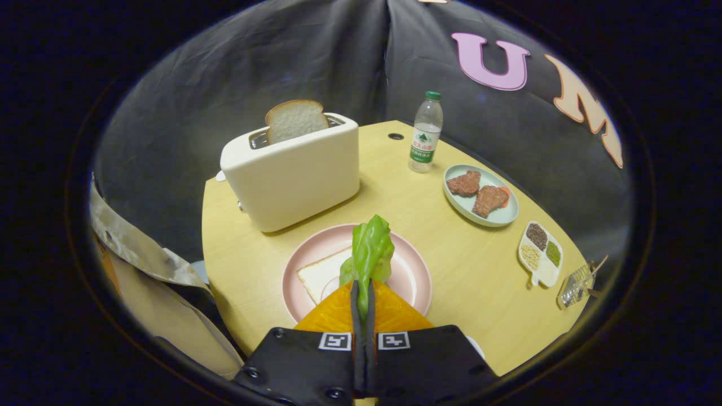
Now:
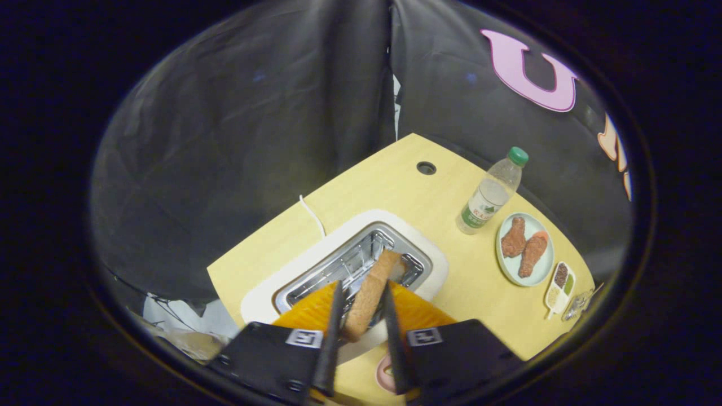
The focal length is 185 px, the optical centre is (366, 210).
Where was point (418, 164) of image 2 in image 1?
[389, 135]
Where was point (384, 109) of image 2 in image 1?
[378, 103]
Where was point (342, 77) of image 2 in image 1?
[344, 74]
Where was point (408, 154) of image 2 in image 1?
[383, 129]
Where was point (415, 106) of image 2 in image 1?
[398, 99]
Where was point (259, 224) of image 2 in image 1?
hidden
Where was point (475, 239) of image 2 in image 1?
[426, 178]
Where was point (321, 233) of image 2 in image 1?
hidden
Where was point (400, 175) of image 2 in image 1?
[372, 139]
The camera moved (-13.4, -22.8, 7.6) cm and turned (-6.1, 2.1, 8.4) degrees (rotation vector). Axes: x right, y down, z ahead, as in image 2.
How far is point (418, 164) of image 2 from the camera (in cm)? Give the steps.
Match in image 1: (389, 135)
Lens distortion: too large to triangulate
Estimated depth ≈ 49.7 cm
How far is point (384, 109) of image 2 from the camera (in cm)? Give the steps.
Match in image 1: (378, 103)
Lens distortion: too large to triangulate
Estimated depth ≈ 59.9 cm
